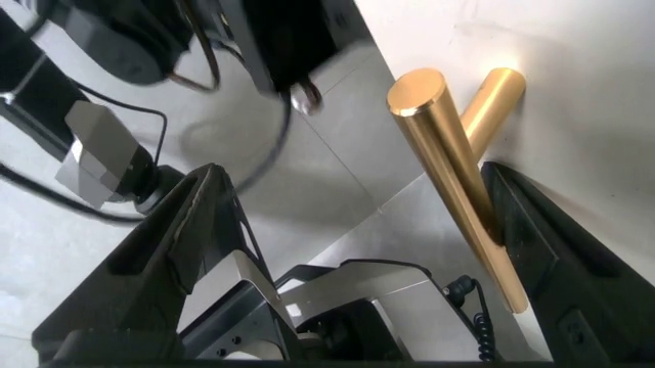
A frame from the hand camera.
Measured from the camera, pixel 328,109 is 65.0 cm away.
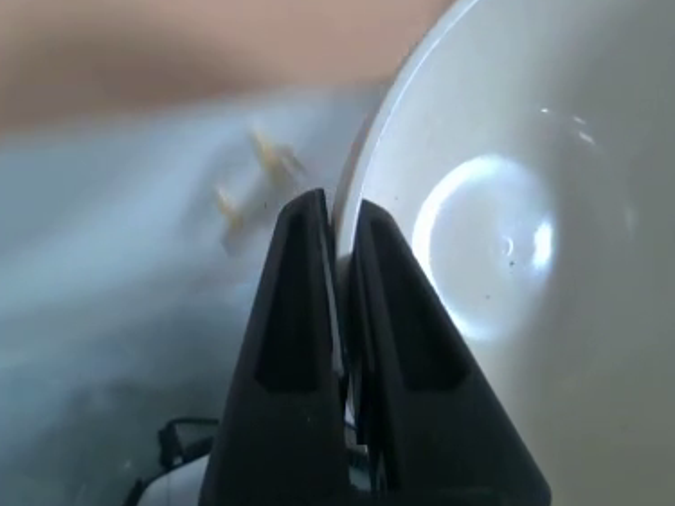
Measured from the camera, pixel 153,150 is 25.4 cm away.
